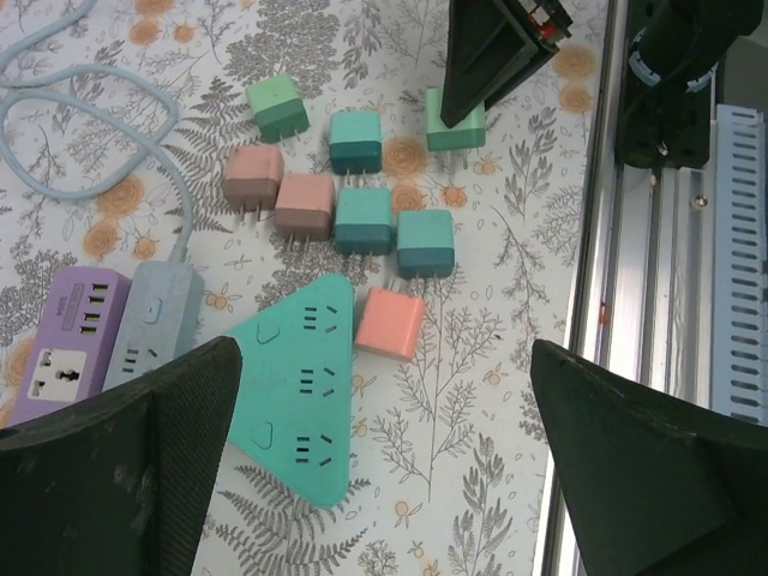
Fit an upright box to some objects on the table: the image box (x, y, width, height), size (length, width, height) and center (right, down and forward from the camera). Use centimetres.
1. pink plug adapter: [274, 173, 62, 71], [4.7, 4.4, 2.8], [-5.9, -6.0, 36.4] cm
2. pink plug adapter: [223, 145, 61, 76], [5.3, 4.4, 2.8], [-10.1, -8.4, 37.4] cm

